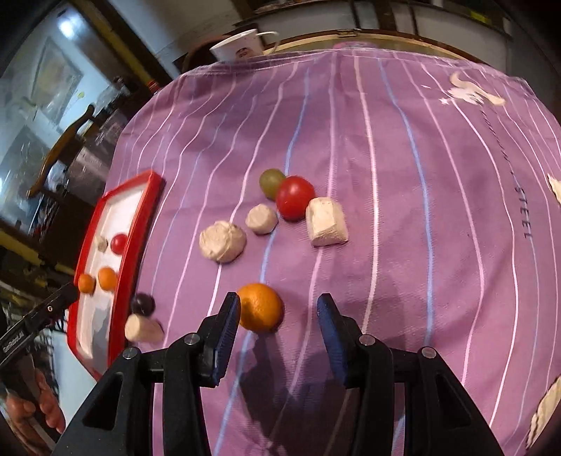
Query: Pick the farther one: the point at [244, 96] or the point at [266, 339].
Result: point at [244, 96]
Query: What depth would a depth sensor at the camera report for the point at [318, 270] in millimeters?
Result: 153
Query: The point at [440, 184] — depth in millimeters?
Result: 139
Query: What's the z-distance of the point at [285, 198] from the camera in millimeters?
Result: 162
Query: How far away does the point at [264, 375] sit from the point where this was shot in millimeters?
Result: 134
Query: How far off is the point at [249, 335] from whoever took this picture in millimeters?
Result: 151
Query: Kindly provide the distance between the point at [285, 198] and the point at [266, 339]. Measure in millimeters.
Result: 106
